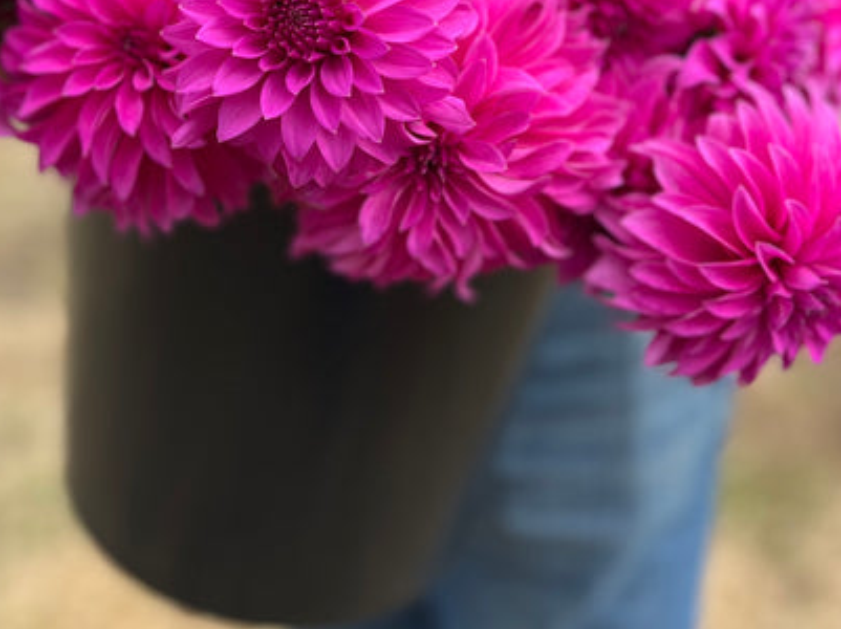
What is the depth value of the black plastic container? A rough figure will do. Don't use digits. -> Forty-three inches.
How far into the scene is the dahlia bloom center at column 309, row 22, counting from the camera? A rough figure will do. Don't use digits. -> Thirty-two inches.
Is the pink dahlia flower at column 116, row 74 in excess of 50 inches from the lens? Answer yes or no. -> No.
